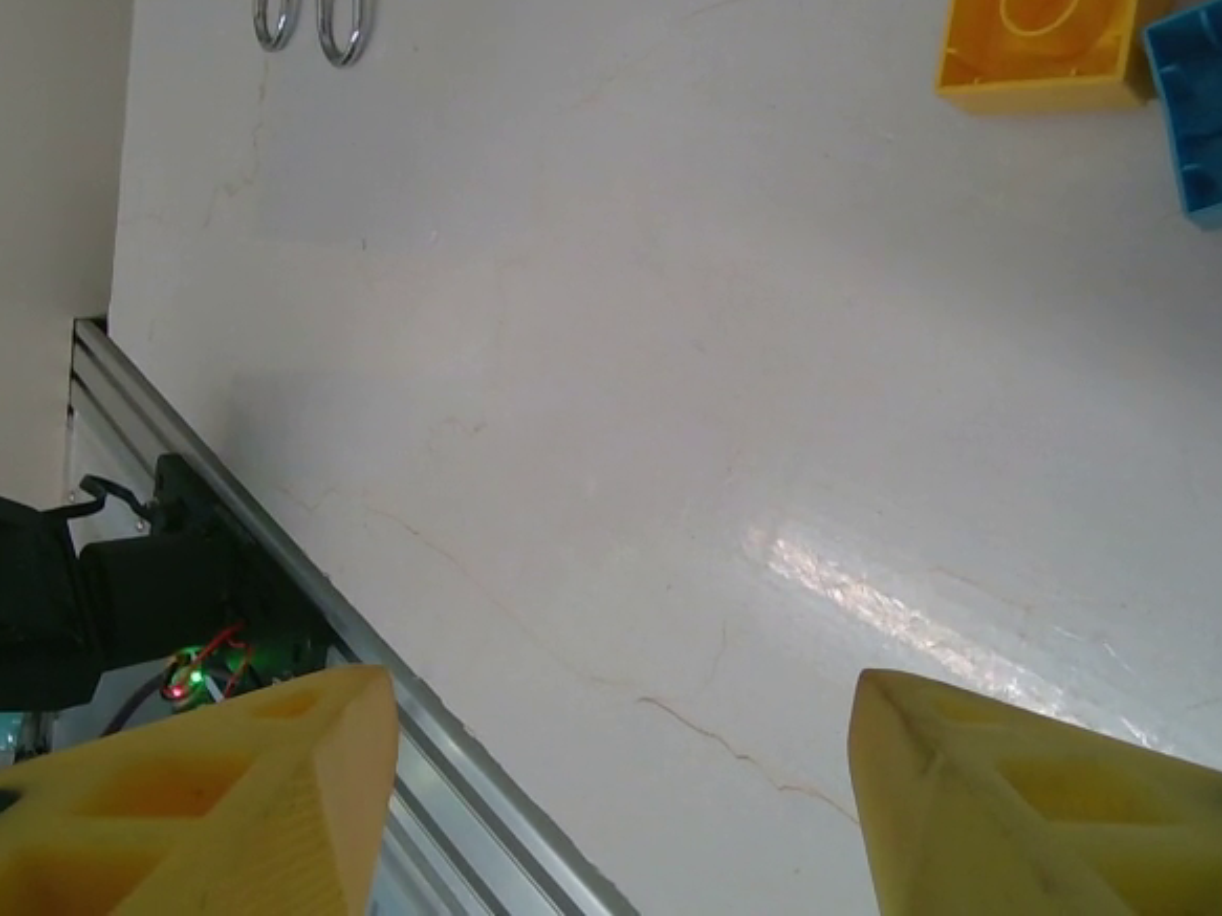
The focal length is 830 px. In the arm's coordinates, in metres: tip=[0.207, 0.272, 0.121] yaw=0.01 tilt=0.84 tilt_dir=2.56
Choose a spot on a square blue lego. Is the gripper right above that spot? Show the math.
Square blue lego: pixel (1218, 55)
Spot straight below the gripper: (971, 559)
Offset right in the image ≈ 0.043 m
Offset up in the image ≈ 0.089 m
Image right, in the arm's axes = (cos(yaw), sin(yaw)) = (cos(0.01), sin(0.01)) = (1.000, 0.010)
Image up, in the arm's axes = (-sin(yaw), cos(yaw)) = (-0.010, 1.000)
Move = offset right × image right + offset up × image up = 0.043 × (1.000, 0.010) + 0.089 × (-0.010, 1.000) = (0.042, 0.089) m
Goal = tip + move = (0.207, 0.272) + (0.042, 0.089) = (0.249, 0.361) m
Length of the move = √(0.042² + 0.089²) = 0.098 m
Lined up (within 0.02 m)? 0.098 ≥ 0.02, so no
